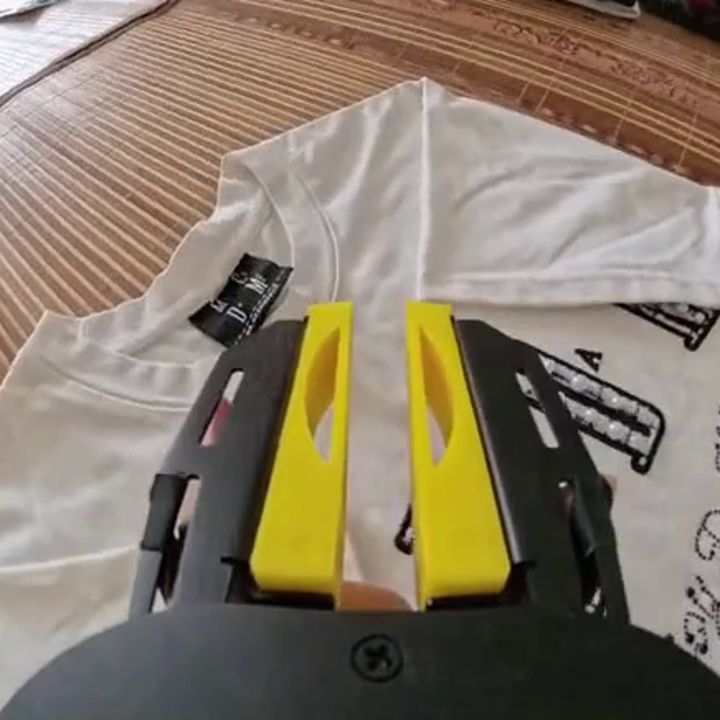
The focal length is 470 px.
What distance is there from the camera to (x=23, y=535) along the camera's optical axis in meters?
0.22

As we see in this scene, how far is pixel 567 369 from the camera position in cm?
26.3

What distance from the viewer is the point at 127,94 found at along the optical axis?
42.7 cm

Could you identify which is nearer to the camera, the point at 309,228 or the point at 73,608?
the point at 73,608

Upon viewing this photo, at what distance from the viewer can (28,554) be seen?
215mm

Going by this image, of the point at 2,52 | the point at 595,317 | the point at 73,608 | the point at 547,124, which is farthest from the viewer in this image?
the point at 2,52

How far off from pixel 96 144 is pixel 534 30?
486 millimetres

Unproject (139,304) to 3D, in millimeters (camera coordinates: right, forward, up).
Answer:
(-148, 292, 35)

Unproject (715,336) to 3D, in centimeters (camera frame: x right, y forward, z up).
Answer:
(24.1, 26.1, 1.0)

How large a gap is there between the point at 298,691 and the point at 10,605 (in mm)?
260

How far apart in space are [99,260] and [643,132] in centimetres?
48.8

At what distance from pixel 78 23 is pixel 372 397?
2.600ft

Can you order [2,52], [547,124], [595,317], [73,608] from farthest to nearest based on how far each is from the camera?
[2,52], [547,124], [595,317], [73,608]

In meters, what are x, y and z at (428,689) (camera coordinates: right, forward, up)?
(0.008, 0.048, -0.040)

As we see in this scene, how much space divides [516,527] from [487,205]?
0.30 metres

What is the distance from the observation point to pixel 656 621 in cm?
19.2

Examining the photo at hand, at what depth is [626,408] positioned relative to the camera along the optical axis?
0.25m

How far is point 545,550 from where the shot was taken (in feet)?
0.22

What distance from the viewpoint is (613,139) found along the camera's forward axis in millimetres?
362

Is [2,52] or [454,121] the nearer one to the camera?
[454,121]

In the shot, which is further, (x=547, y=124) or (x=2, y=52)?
(x=2, y=52)

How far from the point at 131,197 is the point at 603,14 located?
1.963ft

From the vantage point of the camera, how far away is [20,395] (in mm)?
254
